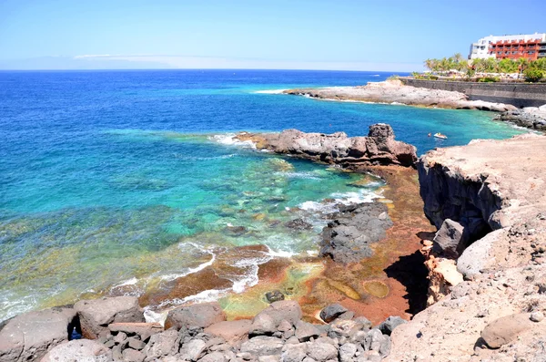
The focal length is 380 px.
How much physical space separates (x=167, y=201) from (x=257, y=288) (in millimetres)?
16035

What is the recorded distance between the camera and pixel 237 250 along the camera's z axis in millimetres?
26266

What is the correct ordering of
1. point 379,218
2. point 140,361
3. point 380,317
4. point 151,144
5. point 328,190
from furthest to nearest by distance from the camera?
point 151,144, point 328,190, point 379,218, point 380,317, point 140,361

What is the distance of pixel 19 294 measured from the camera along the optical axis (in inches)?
829

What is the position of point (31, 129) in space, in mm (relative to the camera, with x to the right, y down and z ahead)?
(-40891, -8625, 64062)

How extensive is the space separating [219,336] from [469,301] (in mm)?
9736

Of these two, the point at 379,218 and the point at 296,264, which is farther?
the point at 379,218

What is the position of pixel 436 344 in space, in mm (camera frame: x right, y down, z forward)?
(4980, 4966, 11539)

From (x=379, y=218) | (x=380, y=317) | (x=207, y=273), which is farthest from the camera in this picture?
(x=379, y=218)

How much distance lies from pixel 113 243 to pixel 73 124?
174 feet

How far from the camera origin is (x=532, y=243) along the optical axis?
13.8 meters

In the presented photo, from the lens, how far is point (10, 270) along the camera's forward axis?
2328 centimetres

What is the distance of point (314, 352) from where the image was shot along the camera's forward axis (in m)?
13.6

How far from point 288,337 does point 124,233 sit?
17.4 metres

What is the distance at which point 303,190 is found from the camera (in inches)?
1496

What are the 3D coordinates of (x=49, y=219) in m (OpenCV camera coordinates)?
(-17.85, 3.05, 30.25)

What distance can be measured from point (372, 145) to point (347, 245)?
2212 cm

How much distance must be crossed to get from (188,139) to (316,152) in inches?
887

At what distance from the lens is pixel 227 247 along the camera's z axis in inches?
1049

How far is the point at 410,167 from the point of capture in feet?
145

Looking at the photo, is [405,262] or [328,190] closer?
[405,262]

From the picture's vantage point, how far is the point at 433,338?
1185cm

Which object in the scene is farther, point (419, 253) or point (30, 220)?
point (30, 220)
